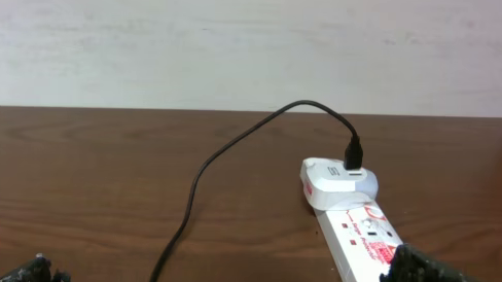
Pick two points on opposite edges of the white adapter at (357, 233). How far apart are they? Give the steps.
True span ≈ 6.4 cm
Opposite edges: (329, 246), (387, 221)
Apparent span = sqrt((387 - 329)^2 + (246 - 221)^2) = 63 px
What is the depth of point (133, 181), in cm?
42.1
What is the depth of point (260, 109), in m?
0.611
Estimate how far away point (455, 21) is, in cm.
51.0
